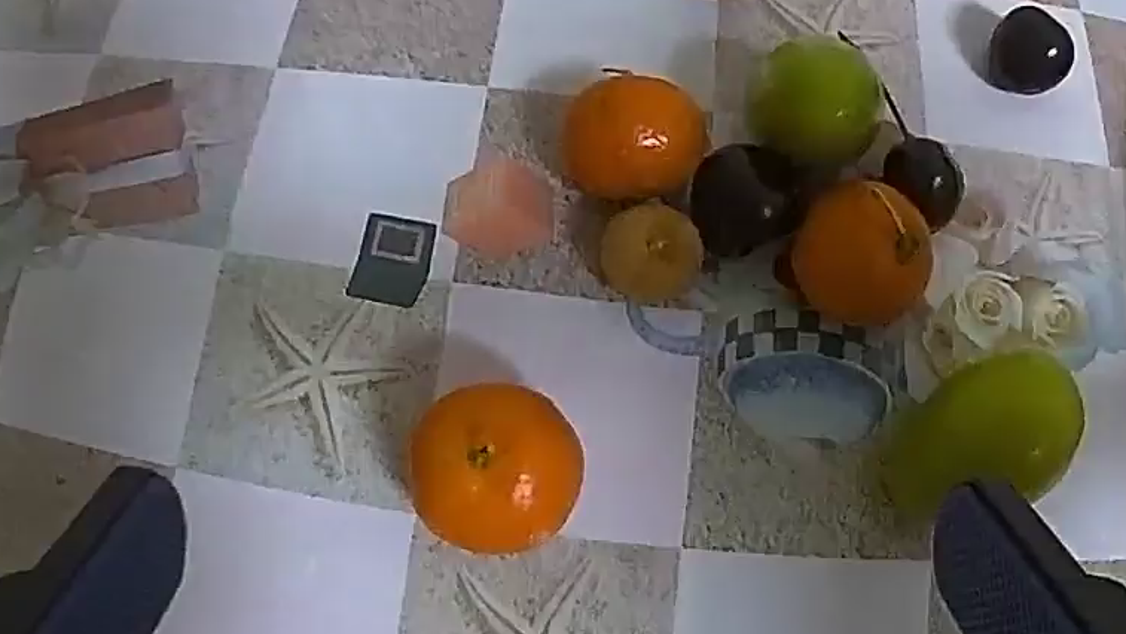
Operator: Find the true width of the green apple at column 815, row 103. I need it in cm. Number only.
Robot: 3.4
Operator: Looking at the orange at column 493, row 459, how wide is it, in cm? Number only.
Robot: 3.9
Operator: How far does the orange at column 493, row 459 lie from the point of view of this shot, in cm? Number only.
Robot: 19.4
